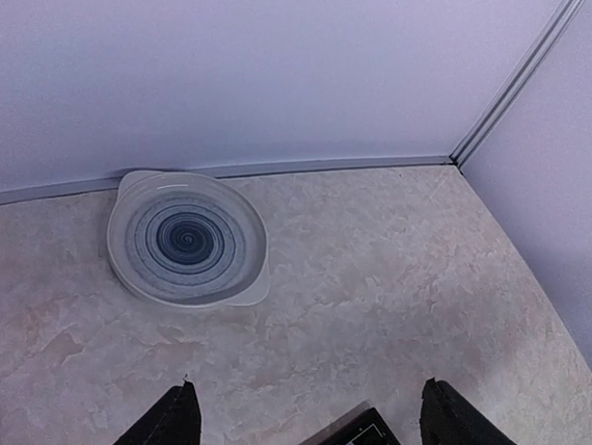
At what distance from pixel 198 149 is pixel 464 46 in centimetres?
46.3

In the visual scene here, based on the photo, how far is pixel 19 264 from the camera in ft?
1.052

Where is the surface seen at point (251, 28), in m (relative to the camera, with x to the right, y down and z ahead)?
(-0.051, -0.218, 0.373)

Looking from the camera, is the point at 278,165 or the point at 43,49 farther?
the point at 278,165

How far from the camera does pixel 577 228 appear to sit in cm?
59.7

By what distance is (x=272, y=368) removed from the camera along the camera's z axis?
35.9 centimetres

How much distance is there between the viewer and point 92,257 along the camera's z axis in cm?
36.3

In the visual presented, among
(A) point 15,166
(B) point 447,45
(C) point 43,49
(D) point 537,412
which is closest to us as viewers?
(C) point 43,49

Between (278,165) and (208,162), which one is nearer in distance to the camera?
(208,162)

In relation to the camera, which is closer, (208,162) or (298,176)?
(208,162)

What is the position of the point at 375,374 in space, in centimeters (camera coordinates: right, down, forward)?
(9.1, 17.5, 39.1)

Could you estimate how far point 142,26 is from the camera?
316 mm

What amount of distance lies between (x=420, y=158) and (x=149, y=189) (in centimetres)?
56.3

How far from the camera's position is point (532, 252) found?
2.292 ft

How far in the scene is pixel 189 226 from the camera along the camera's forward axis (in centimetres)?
42.2

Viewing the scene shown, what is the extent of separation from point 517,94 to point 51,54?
831mm

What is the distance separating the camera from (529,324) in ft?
1.751

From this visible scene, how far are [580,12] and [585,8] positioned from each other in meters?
0.016

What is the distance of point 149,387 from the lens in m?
0.303

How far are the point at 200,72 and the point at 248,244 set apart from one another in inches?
8.33

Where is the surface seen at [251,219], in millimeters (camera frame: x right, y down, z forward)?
(-55, -3, 452)

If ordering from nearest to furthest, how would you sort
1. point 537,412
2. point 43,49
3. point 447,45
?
1. point 43,49
2. point 537,412
3. point 447,45

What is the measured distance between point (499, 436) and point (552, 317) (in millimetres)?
692
